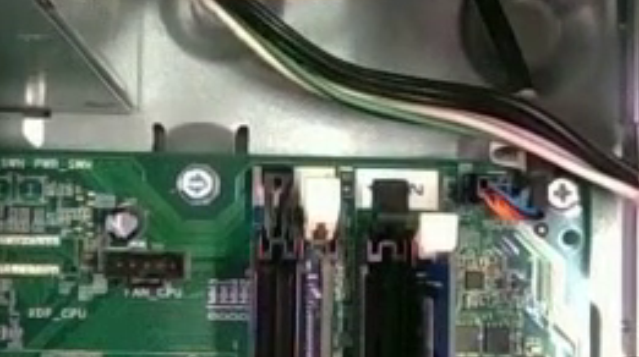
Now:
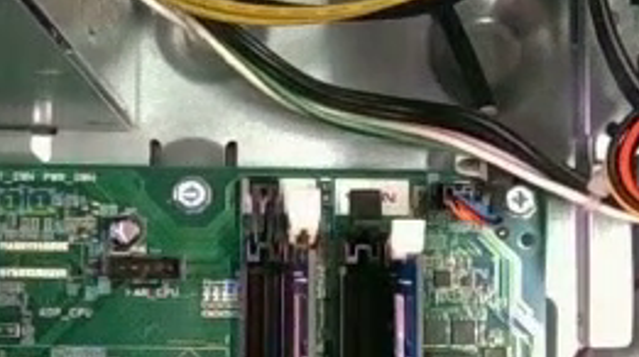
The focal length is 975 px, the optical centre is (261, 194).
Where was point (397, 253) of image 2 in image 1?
[426, 251]
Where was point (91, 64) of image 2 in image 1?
[81, 32]
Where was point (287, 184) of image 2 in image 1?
[303, 174]
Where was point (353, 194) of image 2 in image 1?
[377, 185]
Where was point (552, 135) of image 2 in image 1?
[597, 123]
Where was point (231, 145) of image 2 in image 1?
[242, 130]
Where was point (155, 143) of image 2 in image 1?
[158, 127]
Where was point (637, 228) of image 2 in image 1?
out of view
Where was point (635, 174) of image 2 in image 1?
out of view
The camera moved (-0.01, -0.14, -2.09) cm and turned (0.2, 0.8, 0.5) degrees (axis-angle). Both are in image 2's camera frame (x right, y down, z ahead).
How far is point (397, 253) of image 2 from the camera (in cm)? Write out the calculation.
In image 1: (426, 251)
Lens distortion: small
Corrected for the turn = (426, 251) rotated by (-0.2, -0.8, -0.5) degrees = (413, 253)
Disparity in x = 413 - 397 = 16 px
Pixels from centre = 413 - 261 = 152 px
Depth = (focal length × move right - pixels from centre × move ahead) / disparity = (975 × (-0.01) - 152 × (-2.09)) / 16 = (-9.75 - (-317.68)) / 16 = 307.93 / 16 = 19.2 cm
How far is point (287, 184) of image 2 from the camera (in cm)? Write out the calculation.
In image 1: (303, 174)
Lens distortion: small
Corrected for the turn = (303, 174) rotated by (-0.2, -0.8, -0.5) degrees = (289, 177)
Disparity in y = 177 - 184 = -7 px, too small to triangulate
Estimated depth ≈ 21.4 cm
